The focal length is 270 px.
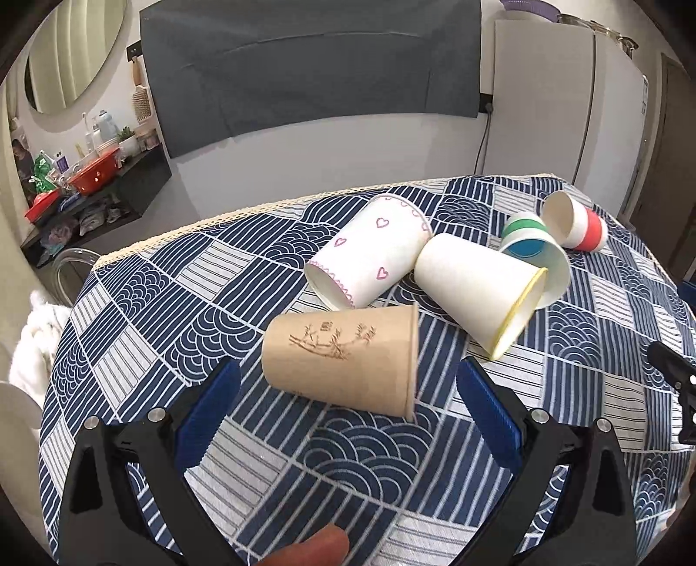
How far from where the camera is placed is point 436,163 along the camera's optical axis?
3.162 feet

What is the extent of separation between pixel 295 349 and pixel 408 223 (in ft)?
0.41

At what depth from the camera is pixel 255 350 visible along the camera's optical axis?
0.20 m

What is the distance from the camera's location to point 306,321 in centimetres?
14.9

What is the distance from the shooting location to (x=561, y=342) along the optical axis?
0.18 metres

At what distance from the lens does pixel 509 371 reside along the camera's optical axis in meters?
0.17

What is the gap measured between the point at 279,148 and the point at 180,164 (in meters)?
0.36

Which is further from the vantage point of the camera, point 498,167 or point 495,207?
point 498,167

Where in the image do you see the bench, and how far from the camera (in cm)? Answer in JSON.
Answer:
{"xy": [144, 331], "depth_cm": 21.0}

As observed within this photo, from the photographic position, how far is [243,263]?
270mm

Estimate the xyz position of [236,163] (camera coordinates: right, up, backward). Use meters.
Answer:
(-0.378, 0.412, -0.796)

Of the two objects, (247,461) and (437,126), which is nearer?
(247,461)

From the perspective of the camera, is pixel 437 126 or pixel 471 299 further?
pixel 437 126

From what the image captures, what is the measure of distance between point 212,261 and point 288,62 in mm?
721

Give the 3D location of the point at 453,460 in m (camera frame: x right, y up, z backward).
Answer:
(0.067, -0.111, -0.131)

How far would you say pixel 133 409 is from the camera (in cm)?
15.3

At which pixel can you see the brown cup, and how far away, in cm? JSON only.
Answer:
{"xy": [344, 357], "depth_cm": 12.8}

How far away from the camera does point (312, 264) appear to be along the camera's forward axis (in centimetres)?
18.9

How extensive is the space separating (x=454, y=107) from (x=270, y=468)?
1123mm
